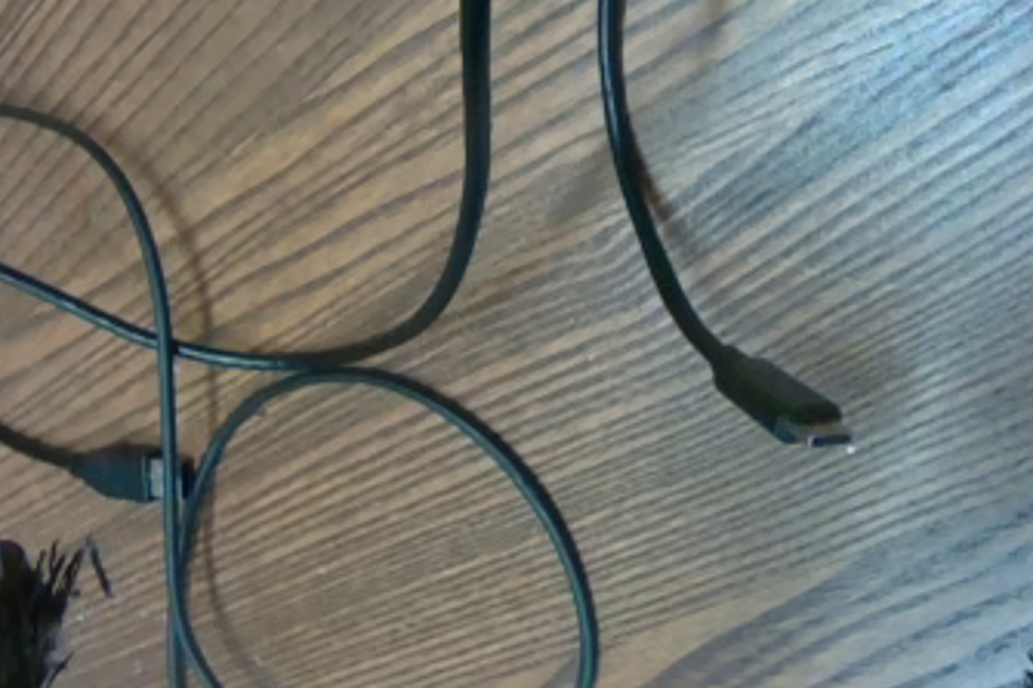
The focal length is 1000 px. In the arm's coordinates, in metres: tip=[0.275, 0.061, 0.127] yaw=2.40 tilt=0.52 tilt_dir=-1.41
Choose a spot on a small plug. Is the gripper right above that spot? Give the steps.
Small plug: pixel (790, 408)
Going straight down, the gripper lands at: (826, 334)
Gap right in the picture ~ -0.007 m
Gap up in the picture ~ -0.017 m
Picture right, in the arm's axes = (cos(yaw), sin(yaw)) = (cos(2.40), sin(2.40)) = (-0.737, 0.675)
Picture up, in the arm's axes = (-sin(yaw), cos(yaw)) = (-0.675, -0.737)
Move = gap right * picture right + gap up * picture up = -0.007 * (-0.737, 0.675) + (-0.017) * (-0.675, -0.737) = (0.017, 0.008) m
New position = tip + move = (0.275, 0.061) + (0.017, 0.008) = (0.292, 0.069) m
Length of the move = sqrt(0.017**2 + 0.008**2) = 0.019 m
Lined up (within 0.02 m)? 0.019 < 0.02, so yes
